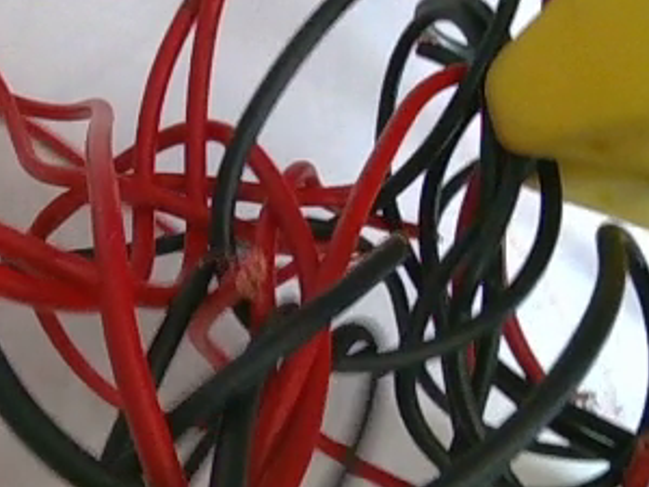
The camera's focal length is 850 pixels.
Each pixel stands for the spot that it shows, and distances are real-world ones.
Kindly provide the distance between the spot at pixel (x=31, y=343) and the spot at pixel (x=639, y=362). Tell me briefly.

Estimated: 0.220 metres.

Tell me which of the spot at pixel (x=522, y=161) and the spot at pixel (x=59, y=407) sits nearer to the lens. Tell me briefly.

The spot at pixel (x=522, y=161) is closer to the camera.

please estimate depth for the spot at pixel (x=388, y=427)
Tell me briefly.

Maybe 0.228 metres.

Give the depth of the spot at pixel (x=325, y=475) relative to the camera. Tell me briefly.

Close to 0.210 metres.

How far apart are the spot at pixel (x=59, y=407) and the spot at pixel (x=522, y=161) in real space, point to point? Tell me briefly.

Just about 0.105 metres.

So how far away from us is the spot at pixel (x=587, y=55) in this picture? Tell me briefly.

Roughly 0.125 metres.

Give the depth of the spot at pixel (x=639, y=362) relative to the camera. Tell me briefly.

Estimated at 0.312 metres.

